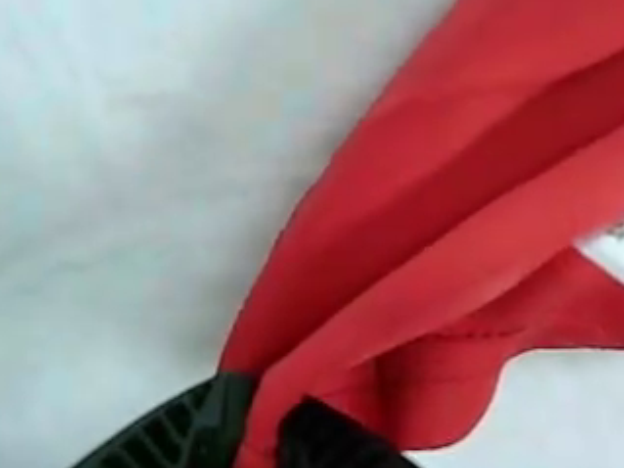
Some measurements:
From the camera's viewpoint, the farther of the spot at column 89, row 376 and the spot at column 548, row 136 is the spot at column 89, row 376.
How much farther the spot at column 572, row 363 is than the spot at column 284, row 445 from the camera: 4.5 cm.
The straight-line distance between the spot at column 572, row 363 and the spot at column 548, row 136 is 5.3 cm.
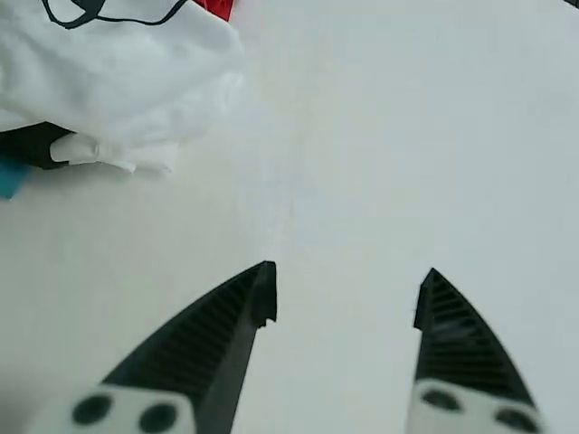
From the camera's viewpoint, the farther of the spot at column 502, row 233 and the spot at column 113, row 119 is the spot at column 502, row 233.
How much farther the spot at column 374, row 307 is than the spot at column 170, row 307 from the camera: 4.6 cm.
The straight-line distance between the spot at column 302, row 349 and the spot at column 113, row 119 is 21.1 cm.
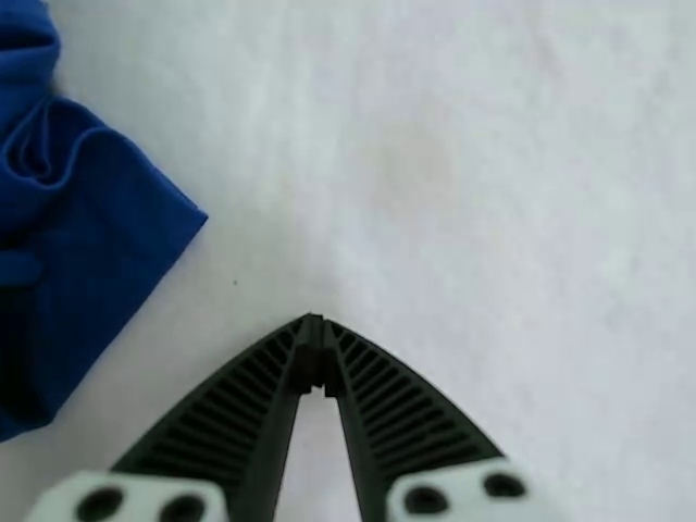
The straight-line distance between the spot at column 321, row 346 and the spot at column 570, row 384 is 6.3 cm.
